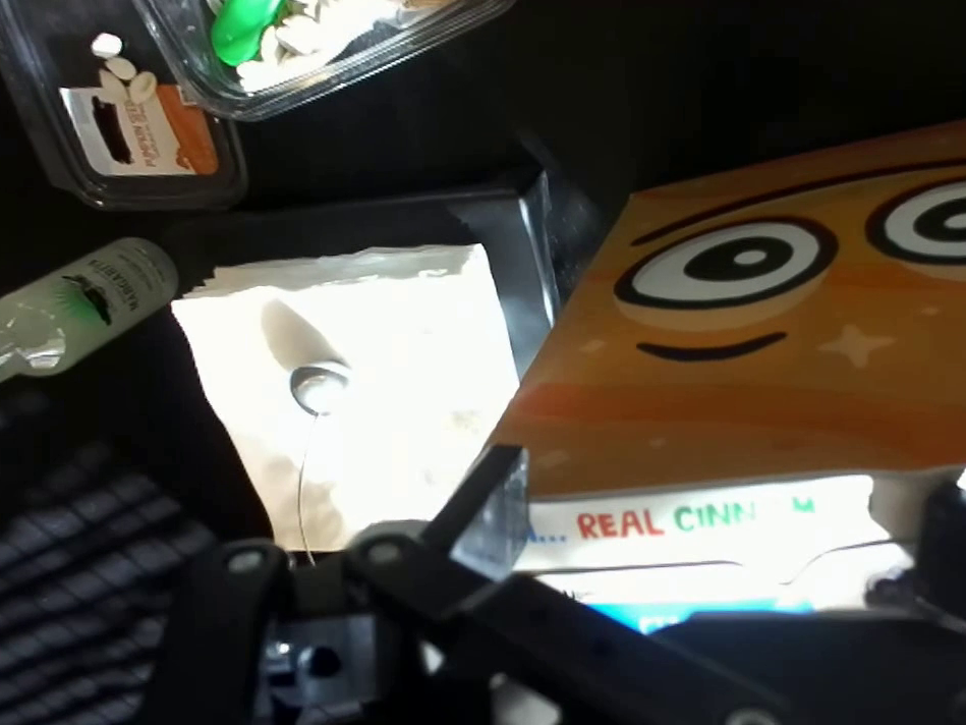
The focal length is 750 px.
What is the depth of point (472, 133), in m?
0.405
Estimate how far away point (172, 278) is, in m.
0.481
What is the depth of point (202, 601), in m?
0.097
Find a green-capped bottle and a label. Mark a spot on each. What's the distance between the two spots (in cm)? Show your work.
Green-capped bottle: pixel (81, 303), depth ≈ 41.7 cm
Label: pixel (149, 135), depth ≈ 43.7 cm
Gap across the image ≈ 10.3 cm
Depth gap = 43.7 − 41.7 = 2.0 cm
Straight-line distance = √(gap across the image² + depth gap²) = √(10.3² + 2.0²) = 10.5 cm
